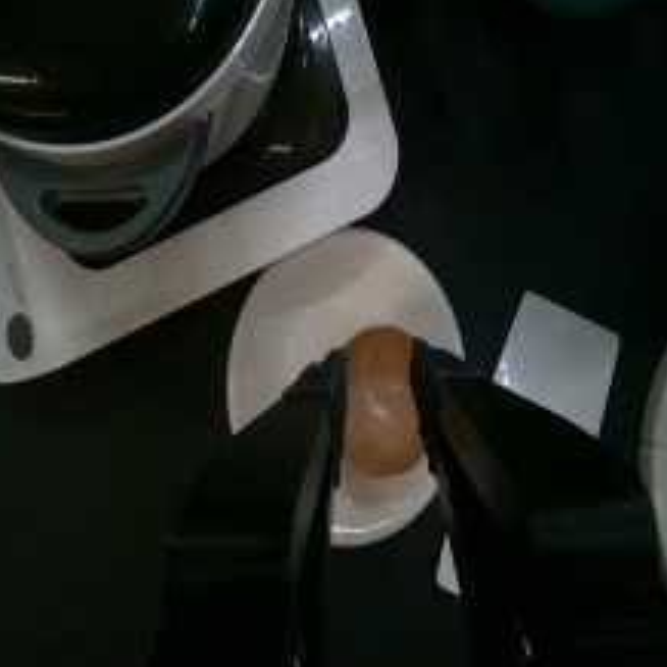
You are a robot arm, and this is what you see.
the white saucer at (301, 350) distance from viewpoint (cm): 26.6
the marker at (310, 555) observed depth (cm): Not in this picture
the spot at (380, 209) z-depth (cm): 27.5
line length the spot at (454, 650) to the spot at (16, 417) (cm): 25.7
